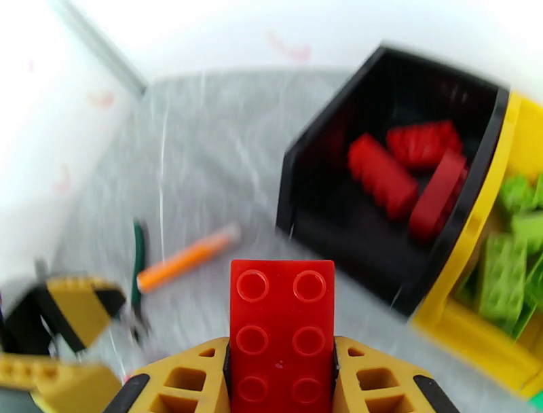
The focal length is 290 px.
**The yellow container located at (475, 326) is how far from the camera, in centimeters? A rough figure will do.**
Approx. 12 centimeters

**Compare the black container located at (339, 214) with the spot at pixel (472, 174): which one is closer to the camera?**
The spot at pixel (472, 174)

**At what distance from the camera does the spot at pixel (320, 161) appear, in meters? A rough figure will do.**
Approx. 0.21 meters

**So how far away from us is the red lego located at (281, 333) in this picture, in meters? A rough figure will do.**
Approx. 0.07 meters

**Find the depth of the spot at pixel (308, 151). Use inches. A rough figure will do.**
Approx. 8 inches

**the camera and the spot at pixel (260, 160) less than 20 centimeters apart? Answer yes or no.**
No

